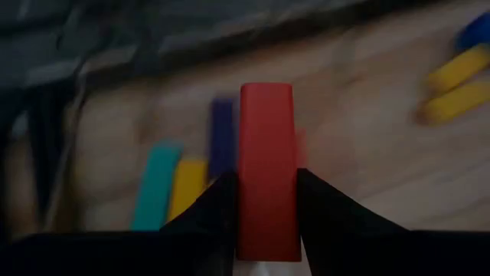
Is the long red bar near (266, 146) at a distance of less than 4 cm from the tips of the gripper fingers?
Yes
